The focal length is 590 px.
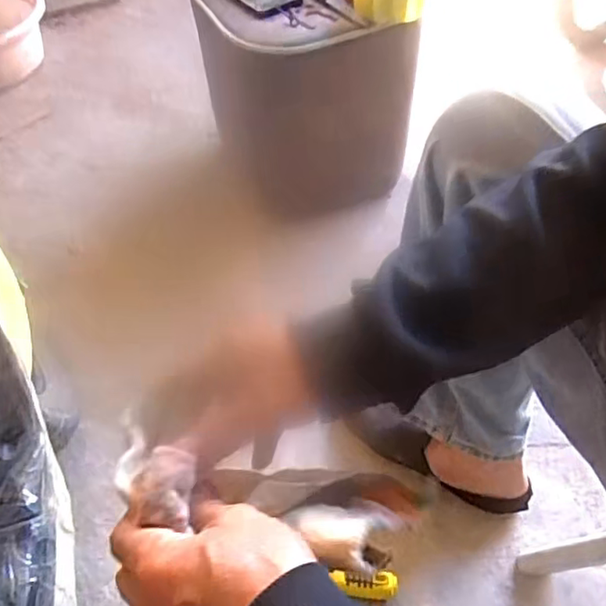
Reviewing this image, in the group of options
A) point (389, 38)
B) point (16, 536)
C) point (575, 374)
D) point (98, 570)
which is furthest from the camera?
point (389, 38)

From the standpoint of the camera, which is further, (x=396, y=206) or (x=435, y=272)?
(x=396, y=206)

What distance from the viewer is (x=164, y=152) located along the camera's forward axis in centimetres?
114.7

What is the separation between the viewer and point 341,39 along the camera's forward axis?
793 mm

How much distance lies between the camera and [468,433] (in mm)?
620

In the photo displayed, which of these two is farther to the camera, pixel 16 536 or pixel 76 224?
pixel 76 224

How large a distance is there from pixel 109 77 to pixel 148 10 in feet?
0.86

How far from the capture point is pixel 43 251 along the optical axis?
3.234 ft

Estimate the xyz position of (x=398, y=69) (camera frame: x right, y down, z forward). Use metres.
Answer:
(0.142, -0.340, 0.874)

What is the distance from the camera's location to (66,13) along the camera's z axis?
54.08 inches

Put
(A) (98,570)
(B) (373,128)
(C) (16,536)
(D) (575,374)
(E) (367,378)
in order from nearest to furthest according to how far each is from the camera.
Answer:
(E) (367,378) < (C) (16,536) < (D) (575,374) < (A) (98,570) < (B) (373,128)

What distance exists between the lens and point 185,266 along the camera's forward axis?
102.9cm

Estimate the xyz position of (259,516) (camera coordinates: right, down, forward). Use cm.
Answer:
(-2.1, 10.4, 28.3)

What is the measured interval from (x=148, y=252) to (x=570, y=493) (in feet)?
2.45

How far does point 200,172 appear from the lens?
112.0 centimetres

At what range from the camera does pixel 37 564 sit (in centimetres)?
38.2

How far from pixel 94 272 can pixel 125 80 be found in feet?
1.61

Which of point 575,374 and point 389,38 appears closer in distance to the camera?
point 575,374

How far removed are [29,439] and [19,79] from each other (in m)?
1.03

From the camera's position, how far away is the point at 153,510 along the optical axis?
292 mm

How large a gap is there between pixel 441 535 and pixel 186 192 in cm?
72.5

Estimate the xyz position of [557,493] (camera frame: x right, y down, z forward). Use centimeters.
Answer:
(31.8, 23.7, 71.2)

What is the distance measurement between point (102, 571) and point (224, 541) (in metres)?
0.48
